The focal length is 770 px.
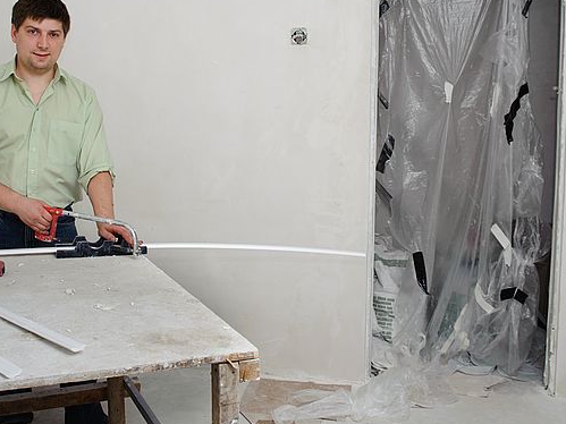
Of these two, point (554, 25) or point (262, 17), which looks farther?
point (554, 25)

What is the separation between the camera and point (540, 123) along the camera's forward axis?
12.4 feet

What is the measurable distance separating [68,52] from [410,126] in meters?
1.50

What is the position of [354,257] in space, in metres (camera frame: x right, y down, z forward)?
(0.29, 0.19, 3.18)

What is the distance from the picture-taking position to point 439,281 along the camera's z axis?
3414 mm

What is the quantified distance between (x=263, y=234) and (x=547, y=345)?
1217 mm

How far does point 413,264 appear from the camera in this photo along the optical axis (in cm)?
341

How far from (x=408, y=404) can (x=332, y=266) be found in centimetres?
61

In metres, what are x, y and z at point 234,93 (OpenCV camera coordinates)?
(-0.20, -0.49, 3.14)

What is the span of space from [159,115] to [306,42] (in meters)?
0.68

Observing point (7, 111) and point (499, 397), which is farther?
point (499, 397)

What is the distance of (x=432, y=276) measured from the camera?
3.41 m

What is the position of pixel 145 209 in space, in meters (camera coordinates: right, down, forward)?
(-0.58, -0.01, 3.26)

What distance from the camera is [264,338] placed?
3.28 metres

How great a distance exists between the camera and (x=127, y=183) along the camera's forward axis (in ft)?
10.7

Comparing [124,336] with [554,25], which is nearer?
[124,336]

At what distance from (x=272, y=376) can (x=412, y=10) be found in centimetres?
167

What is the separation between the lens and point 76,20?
10.4 feet

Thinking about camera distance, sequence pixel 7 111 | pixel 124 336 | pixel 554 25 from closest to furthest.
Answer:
pixel 124 336 → pixel 7 111 → pixel 554 25

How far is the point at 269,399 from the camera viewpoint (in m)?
3.07

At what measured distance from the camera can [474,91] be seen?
329 centimetres

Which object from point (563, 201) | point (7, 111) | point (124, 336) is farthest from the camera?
point (563, 201)

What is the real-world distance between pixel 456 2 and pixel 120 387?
2065 millimetres
